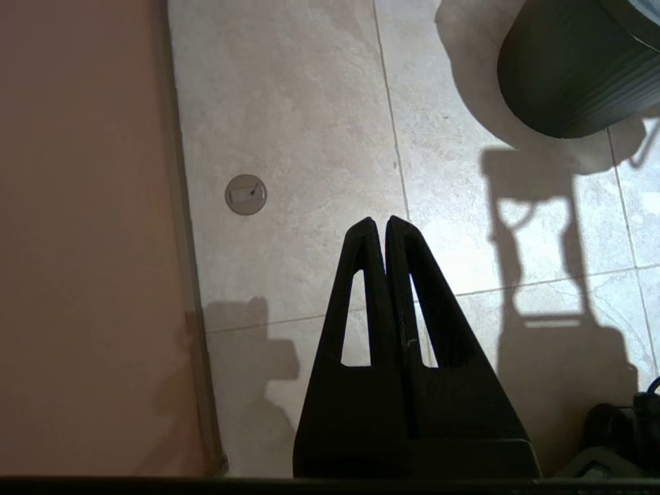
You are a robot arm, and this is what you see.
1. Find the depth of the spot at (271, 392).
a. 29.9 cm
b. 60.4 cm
b
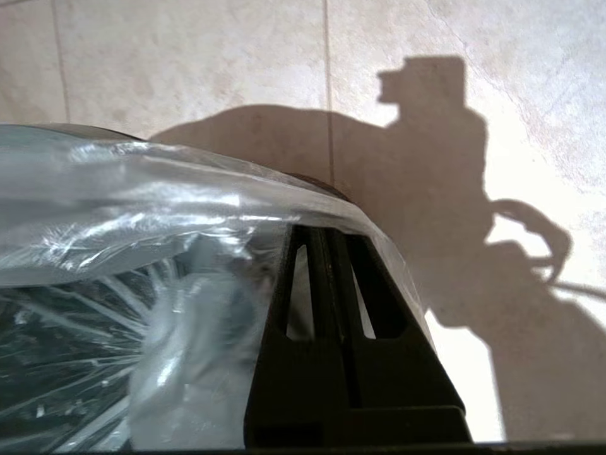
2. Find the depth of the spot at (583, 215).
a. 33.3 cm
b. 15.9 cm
a
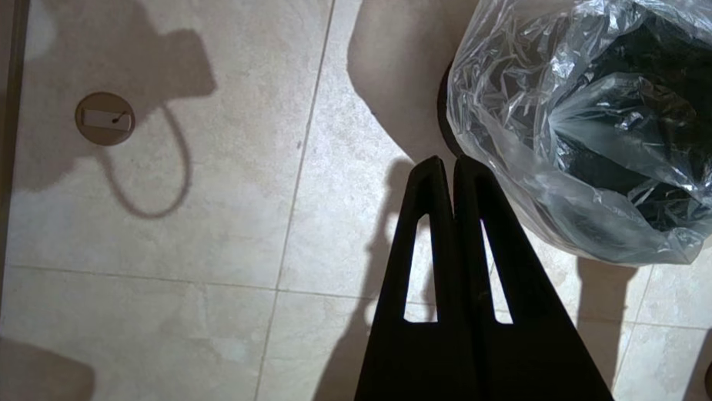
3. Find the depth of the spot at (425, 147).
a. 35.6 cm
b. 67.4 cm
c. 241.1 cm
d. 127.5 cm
b
